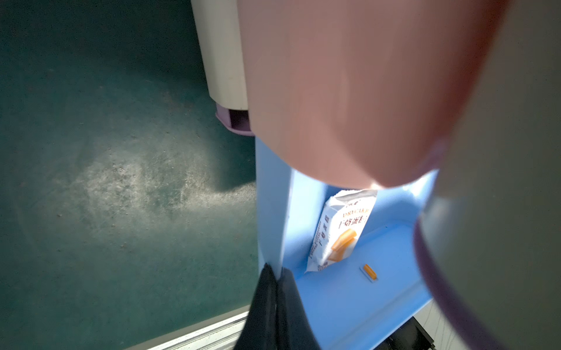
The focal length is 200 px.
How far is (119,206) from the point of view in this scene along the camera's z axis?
0.503 feet

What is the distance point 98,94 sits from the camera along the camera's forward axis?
122mm

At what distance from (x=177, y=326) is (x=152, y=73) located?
0.26 metres

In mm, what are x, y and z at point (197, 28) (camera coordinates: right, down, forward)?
(-51, -84, 123)

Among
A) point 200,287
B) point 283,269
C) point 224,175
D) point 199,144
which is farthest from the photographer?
point 200,287

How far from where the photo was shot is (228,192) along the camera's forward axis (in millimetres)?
194

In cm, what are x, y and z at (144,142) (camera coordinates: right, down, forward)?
(-9.8, -2.0, 14.4)

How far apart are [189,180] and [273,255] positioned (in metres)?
0.12

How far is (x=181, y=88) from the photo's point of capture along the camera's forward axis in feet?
0.46

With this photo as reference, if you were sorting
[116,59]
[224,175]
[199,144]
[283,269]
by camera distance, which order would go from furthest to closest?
[224,175], [199,144], [116,59], [283,269]

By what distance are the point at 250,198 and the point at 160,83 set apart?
0.12 metres

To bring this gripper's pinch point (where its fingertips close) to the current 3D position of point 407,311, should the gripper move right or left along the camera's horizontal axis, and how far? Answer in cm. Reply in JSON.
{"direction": "right", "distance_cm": 9.7}

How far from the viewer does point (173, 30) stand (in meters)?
0.13

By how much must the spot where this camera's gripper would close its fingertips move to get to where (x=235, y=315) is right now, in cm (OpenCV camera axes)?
(-6.0, 14.4, 18.7)

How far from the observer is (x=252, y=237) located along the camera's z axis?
0.23m

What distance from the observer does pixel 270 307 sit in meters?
0.07

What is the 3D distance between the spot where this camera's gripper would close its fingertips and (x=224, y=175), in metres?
0.11

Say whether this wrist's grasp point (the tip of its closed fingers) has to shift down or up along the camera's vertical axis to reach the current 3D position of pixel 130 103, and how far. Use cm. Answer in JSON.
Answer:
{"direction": "up", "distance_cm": 9.3}

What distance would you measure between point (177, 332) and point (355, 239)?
0.24 metres

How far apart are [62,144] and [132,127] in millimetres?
39

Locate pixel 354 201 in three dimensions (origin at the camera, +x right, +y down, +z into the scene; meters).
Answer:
(0.056, 0.021, 0.143)

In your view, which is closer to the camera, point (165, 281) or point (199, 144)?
point (199, 144)

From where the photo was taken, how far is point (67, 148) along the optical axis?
12.6 cm

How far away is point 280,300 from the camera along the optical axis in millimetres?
75

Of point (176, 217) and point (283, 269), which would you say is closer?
point (283, 269)

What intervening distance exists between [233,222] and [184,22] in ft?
0.55
